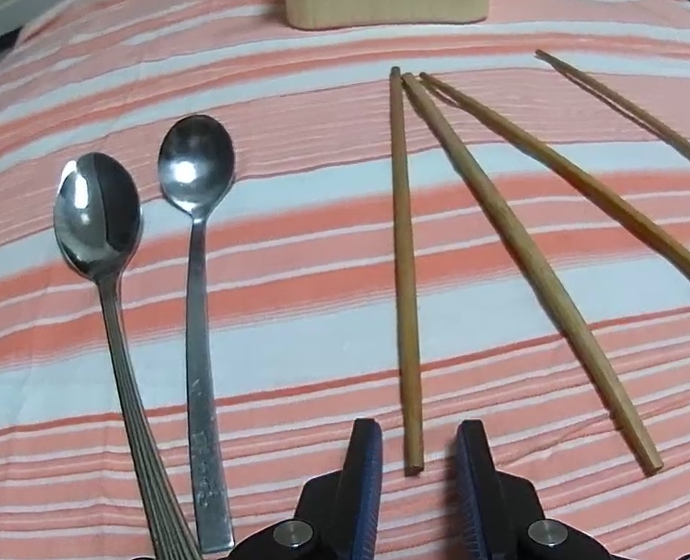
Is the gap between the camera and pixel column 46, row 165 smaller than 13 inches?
yes
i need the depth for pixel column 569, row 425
5 inches
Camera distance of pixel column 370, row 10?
13 inches
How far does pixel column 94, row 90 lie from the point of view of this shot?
13 inches
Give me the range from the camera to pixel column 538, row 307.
6 inches
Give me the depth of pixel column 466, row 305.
6 inches
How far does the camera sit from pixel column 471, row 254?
7 inches
